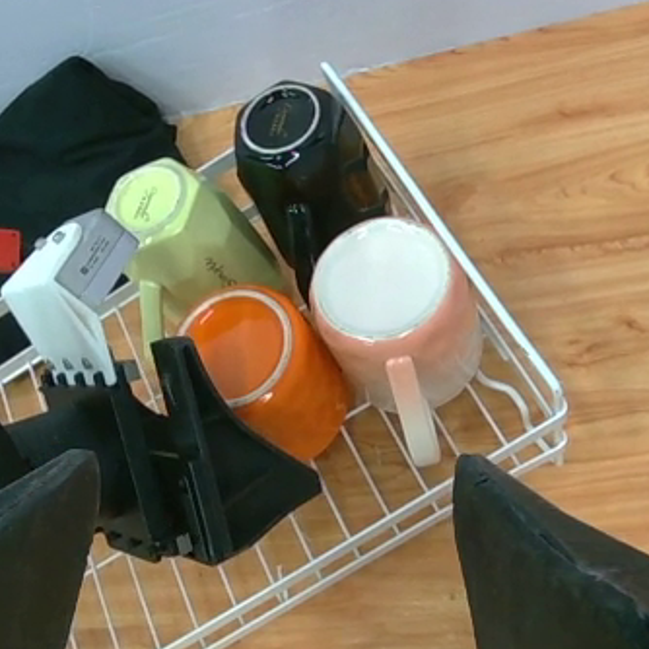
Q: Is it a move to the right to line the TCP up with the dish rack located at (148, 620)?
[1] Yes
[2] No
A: 2
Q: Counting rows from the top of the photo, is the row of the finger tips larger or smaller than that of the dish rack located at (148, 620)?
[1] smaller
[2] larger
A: 1
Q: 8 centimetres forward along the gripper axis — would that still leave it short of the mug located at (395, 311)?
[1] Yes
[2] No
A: 1
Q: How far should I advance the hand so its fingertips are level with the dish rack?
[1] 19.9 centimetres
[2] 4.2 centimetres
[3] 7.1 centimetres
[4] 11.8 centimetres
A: 4
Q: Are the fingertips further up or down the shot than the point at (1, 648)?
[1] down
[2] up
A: 2
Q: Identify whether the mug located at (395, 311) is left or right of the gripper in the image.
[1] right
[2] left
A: 1
